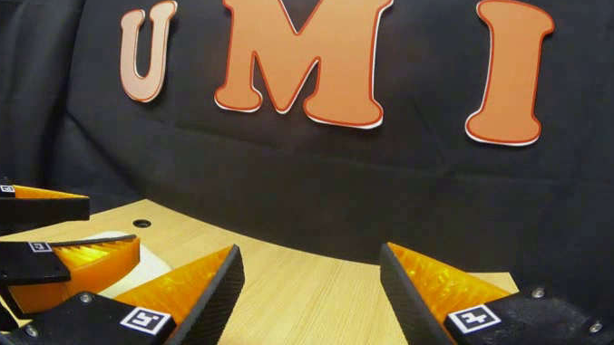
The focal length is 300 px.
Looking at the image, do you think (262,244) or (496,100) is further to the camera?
(262,244)

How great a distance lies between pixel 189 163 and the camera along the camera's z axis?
27.53 inches

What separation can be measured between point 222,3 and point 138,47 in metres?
0.310

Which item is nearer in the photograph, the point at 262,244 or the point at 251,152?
the point at 251,152

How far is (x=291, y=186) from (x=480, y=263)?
1.558 ft

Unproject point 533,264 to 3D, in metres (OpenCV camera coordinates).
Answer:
(0.520, 0.282, 0.504)

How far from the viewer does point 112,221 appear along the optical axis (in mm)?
685

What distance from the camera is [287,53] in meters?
0.504

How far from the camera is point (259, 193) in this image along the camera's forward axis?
657 millimetres

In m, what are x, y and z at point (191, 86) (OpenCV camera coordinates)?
(-0.267, -0.215, 0.610)

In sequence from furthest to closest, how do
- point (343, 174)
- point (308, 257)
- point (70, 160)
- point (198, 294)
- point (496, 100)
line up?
point (70, 160)
point (308, 257)
point (343, 174)
point (496, 100)
point (198, 294)

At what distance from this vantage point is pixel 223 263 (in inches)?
5.32

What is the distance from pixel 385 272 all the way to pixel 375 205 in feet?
1.447

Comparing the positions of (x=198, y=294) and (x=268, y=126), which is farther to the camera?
(x=268, y=126)

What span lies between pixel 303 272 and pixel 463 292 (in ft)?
1.863

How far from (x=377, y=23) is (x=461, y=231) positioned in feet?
1.597

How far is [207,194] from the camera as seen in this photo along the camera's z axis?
720mm

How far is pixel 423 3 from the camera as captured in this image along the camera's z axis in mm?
392

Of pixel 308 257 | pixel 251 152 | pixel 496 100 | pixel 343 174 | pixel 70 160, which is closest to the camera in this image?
pixel 496 100

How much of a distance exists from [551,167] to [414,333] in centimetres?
53.5

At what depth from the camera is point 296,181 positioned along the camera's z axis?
610mm

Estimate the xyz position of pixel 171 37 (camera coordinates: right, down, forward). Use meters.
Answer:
(-0.336, -0.357, 0.589)

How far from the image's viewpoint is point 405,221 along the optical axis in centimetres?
56.7
